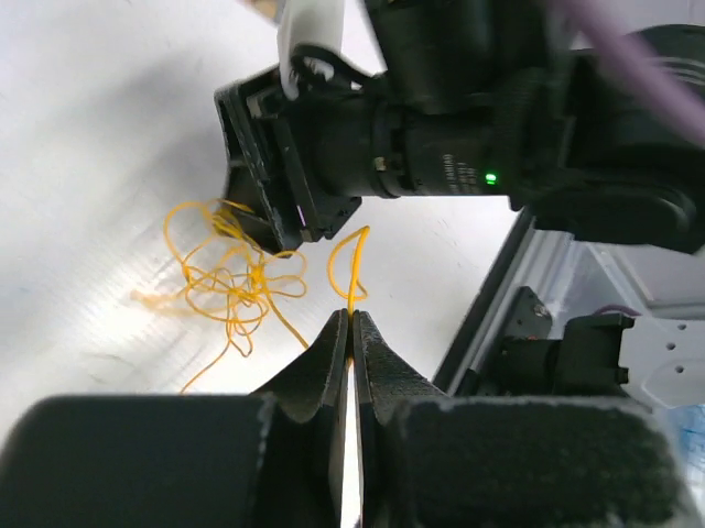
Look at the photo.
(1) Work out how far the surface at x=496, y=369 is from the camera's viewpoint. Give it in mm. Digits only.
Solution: 466
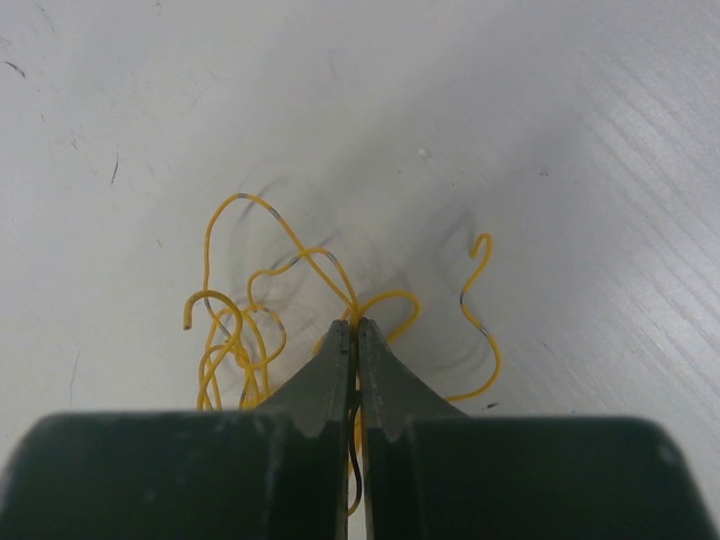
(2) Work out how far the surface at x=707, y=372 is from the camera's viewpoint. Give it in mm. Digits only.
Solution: 119
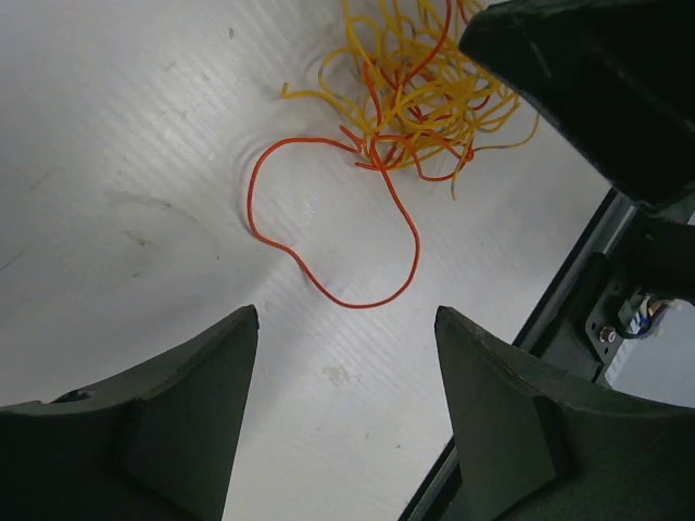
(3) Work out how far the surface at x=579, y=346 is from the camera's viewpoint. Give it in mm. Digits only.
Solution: 352
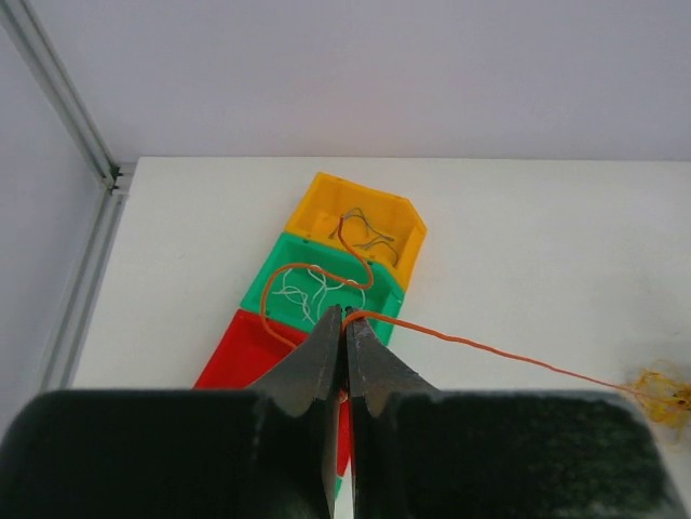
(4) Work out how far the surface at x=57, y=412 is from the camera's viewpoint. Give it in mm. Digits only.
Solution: 32
